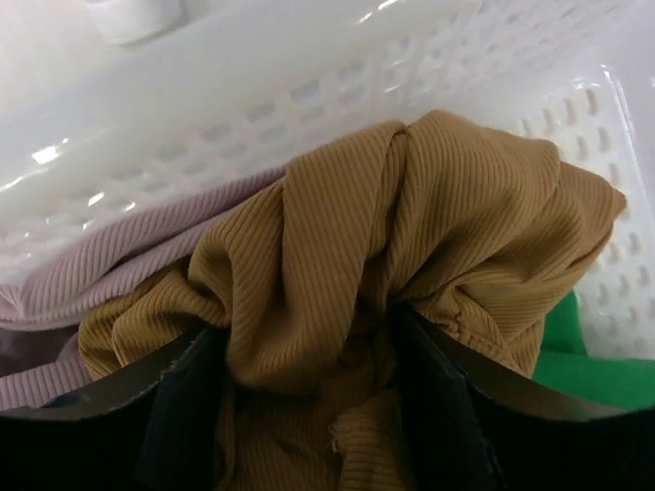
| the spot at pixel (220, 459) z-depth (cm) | 10.9 |
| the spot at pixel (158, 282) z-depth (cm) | 11.5 |
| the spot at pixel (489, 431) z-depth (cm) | 6.6 |
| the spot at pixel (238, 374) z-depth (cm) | 10.6 |
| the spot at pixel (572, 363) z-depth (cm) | 18.5 |
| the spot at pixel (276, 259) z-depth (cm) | 10.3 |
